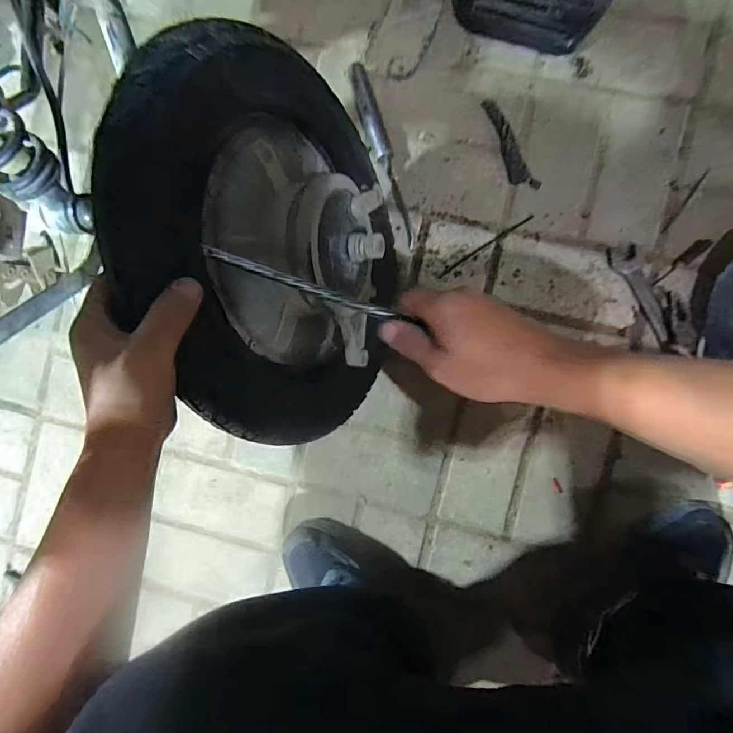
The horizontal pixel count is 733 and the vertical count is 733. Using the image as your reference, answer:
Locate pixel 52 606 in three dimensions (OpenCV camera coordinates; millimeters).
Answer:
(-167, 128, 231)

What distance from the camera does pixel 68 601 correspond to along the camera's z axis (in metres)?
0.234

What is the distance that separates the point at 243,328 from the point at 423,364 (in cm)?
16.7

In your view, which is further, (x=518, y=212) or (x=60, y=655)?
(x=518, y=212)

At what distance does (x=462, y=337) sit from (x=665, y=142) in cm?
48.1

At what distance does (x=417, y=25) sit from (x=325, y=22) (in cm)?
12.5

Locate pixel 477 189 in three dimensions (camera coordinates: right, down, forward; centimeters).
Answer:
(14.5, -23.2, 56.8)

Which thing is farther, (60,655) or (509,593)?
(509,593)

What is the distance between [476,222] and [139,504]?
500 mm

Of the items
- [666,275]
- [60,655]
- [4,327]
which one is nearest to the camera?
[60,655]

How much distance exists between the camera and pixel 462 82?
57.5cm

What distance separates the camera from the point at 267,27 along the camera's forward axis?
594mm

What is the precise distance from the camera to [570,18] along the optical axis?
539mm

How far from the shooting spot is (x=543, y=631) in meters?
0.557

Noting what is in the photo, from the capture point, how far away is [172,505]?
61.8 centimetres

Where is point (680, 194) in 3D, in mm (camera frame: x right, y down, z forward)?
(393, -215, 543)

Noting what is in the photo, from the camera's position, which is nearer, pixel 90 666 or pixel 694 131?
pixel 90 666

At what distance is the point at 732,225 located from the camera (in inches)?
20.91

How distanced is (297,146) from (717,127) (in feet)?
1.729

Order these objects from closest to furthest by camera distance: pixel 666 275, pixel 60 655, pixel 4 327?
pixel 60 655 < pixel 4 327 < pixel 666 275

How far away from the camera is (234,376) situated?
0.335 m

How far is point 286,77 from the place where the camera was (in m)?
0.393

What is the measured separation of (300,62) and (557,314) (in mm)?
411
